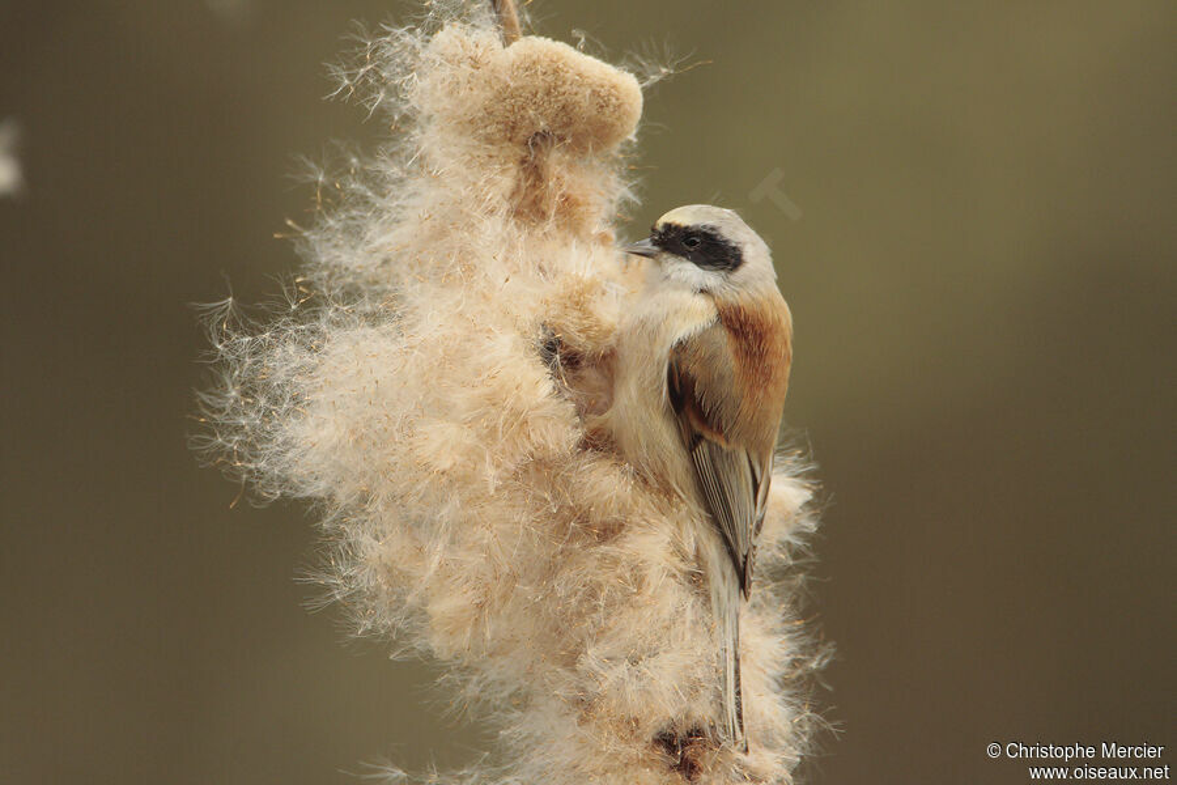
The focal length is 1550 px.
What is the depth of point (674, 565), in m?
0.289
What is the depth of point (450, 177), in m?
0.309
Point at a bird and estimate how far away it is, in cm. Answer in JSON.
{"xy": [706, 401], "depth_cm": 29.0}
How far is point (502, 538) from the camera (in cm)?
29.1
